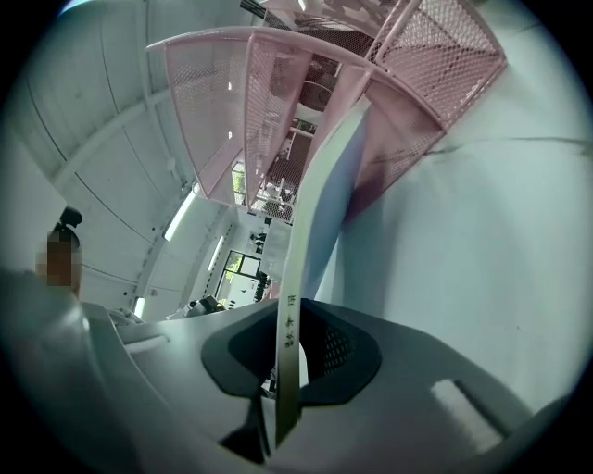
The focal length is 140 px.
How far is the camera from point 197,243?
12.223 ft

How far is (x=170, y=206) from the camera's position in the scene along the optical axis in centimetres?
210.6

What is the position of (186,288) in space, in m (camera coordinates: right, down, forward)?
(-3.303, 1.666, 3.411)

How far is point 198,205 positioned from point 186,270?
1.92m

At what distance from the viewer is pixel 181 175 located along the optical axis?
2145 mm

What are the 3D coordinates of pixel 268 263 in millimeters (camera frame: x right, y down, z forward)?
(-200, 213, 954)

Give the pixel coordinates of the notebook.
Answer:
(315, 213)

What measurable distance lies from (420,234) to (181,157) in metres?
3.20

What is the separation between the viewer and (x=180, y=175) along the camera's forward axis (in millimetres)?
2116

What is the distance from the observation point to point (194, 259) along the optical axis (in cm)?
370.1

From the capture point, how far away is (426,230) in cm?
8.2

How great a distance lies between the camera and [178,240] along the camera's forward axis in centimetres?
272.1

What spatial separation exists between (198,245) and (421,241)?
486.7 centimetres

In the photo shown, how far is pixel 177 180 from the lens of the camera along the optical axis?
2.08 metres
